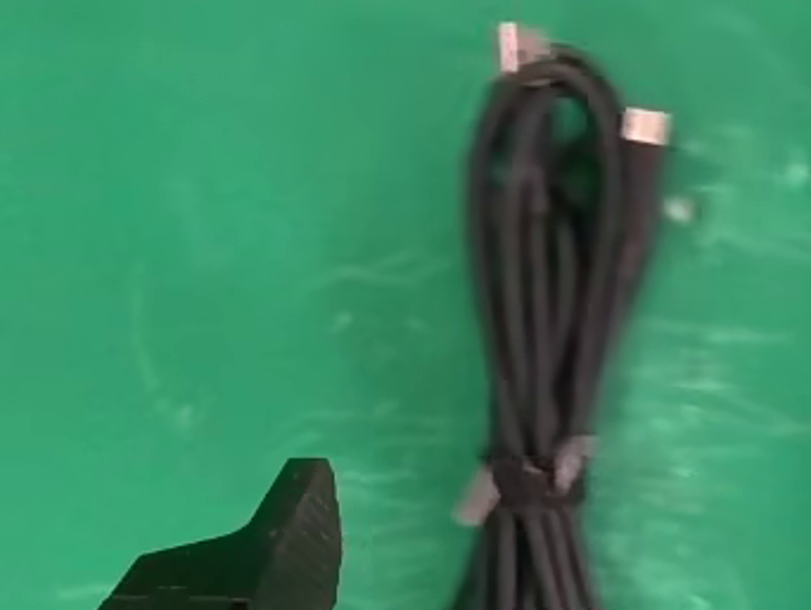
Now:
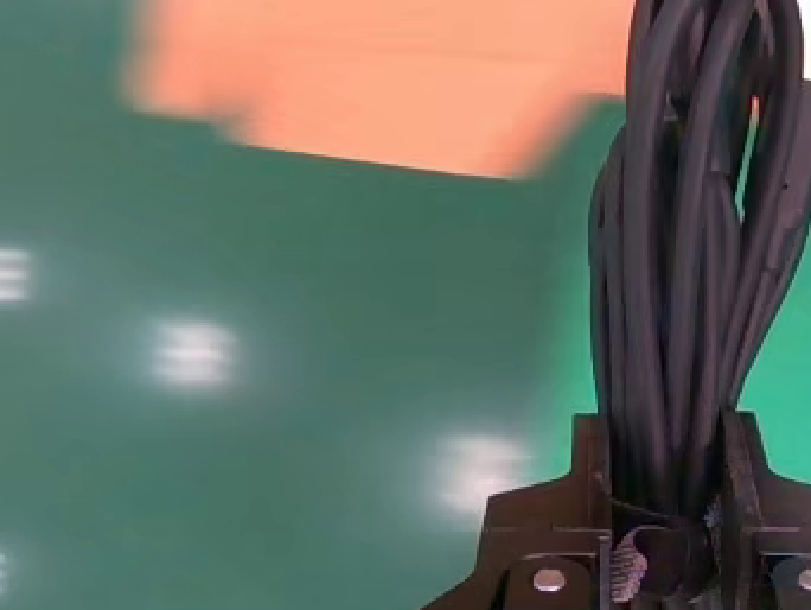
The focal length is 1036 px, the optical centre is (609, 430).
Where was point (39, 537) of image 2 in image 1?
out of view
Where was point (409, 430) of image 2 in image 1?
out of view
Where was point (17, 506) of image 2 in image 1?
out of view
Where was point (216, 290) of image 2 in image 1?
out of view
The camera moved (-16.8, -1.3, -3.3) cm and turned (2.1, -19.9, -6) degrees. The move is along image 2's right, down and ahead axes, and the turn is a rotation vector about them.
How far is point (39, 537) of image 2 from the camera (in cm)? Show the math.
In image 1: out of view, so can't triangulate
Estimated depth ~ 53.1 cm
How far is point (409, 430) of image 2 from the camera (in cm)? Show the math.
In image 1: out of view, so can't triangulate
Estimated depth ~ 42.1 cm
